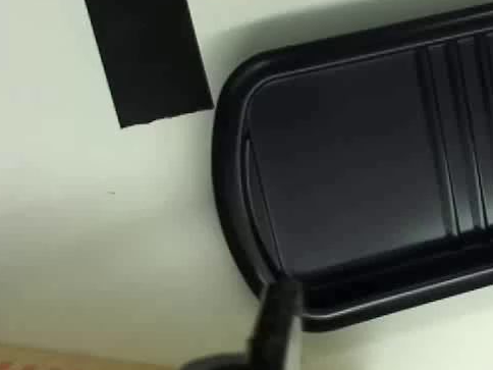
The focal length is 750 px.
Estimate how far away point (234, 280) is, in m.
0.423
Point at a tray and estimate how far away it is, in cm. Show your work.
Location: (439, 146)
Opposite edges: (412, 21), (471, 288)
Apparent size = sqrt((471 - 412)**2 + (288 - 21)**2) = 273 px
Physical size ~ 15.1 cm
Depth = focal length * physical size / apparent size = 750 * 15.1 / 273 = 41.5 cm
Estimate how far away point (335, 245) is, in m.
0.427
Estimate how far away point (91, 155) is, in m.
0.395
